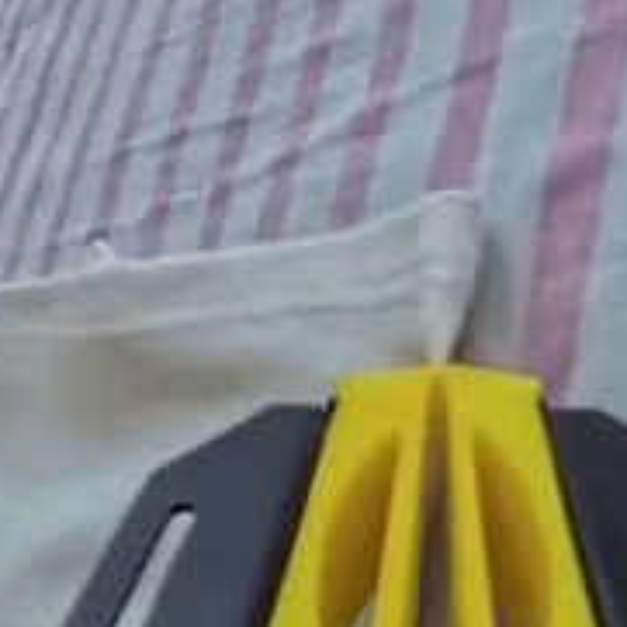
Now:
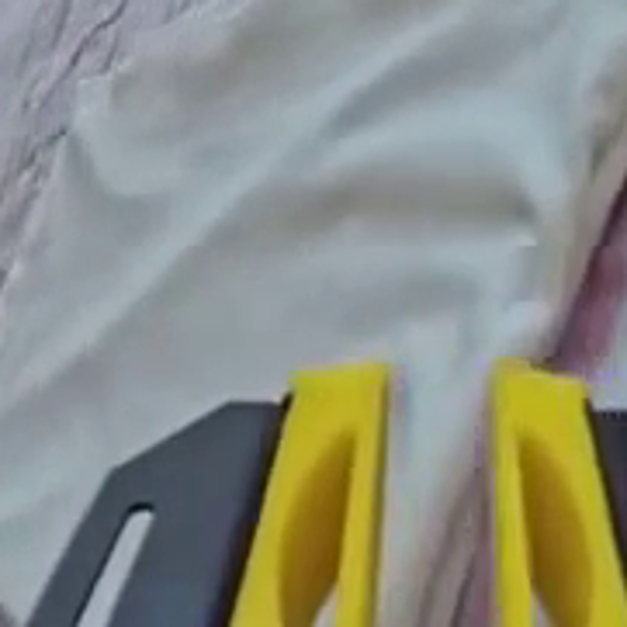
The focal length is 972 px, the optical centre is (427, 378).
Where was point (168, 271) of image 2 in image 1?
out of view
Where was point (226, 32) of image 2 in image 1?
out of view
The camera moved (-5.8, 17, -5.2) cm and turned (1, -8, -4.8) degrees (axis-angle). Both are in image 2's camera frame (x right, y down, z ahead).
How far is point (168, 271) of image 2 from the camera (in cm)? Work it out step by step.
Same point in image 1: out of view, so can't triangulate
Depth by eye ~ 47.1 cm
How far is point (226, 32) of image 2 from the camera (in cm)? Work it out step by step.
Same point in image 1: out of view, so can't triangulate
Depth by eye ~ 50.4 cm
